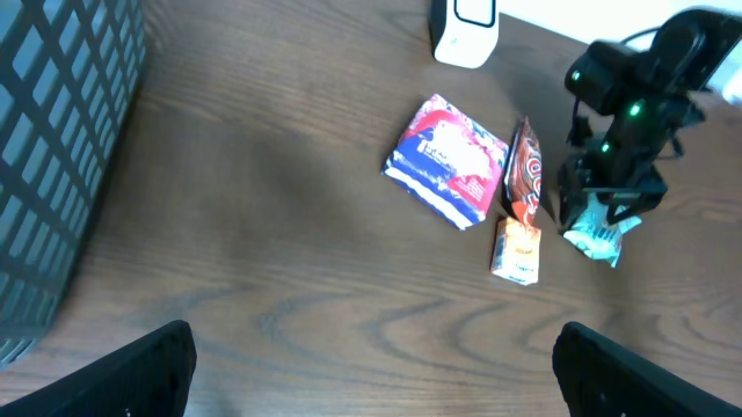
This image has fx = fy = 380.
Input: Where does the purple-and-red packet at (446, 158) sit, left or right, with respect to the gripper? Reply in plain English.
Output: To center on the purple-and-red packet at (446, 158), the arm must translate right.
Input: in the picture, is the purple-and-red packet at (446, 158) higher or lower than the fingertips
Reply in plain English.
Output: In the picture, the purple-and-red packet at (446, 158) appears higher than the fingertips.
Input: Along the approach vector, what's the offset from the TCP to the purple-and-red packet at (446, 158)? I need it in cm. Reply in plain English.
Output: The gripper's remaining advance to be level with the purple-and-red packet at (446, 158) is 37.4 centimeters.
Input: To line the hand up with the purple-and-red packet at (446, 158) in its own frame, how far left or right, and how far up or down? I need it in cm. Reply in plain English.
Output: The in-plane displacement from the gripper axis to the purple-and-red packet at (446, 158) amounts to 9.1 centimeters right and 7.6 centimeters down.
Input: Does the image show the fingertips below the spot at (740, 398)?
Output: No.
